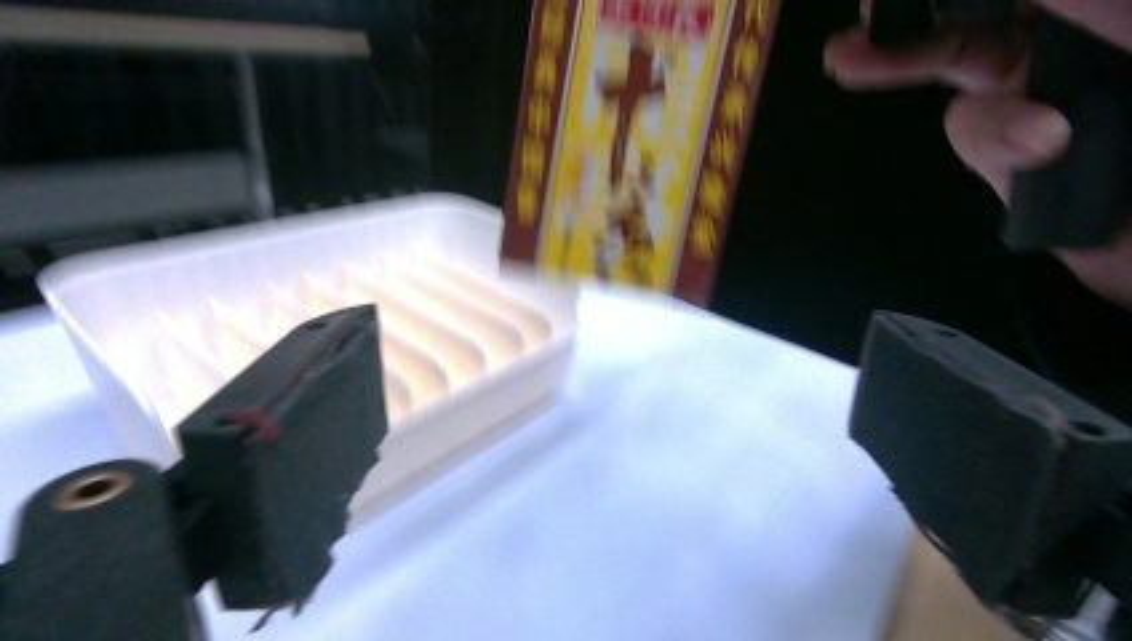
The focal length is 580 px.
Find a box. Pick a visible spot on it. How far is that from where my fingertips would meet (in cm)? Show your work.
Where the fingertips would meet: at (615, 359), depth ≈ 11.4 cm
Box: at (642, 78), depth ≈ 14.3 cm
Forward = object depth - fingertip depth = 14.3 - 11.4 = 2.9 cm
Right of the fingertips ≈ 0.9 cm
Down from the fingertips ≈ -6.8 cm
Distance = sqrt(forward^2 + right^2 + down^2) = sqrt(2.9^2 + 0.9^2 + (-6.8)^2) = 7.4 cm
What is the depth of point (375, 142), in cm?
185.6
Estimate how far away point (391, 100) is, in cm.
200.5
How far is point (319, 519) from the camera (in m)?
0.08
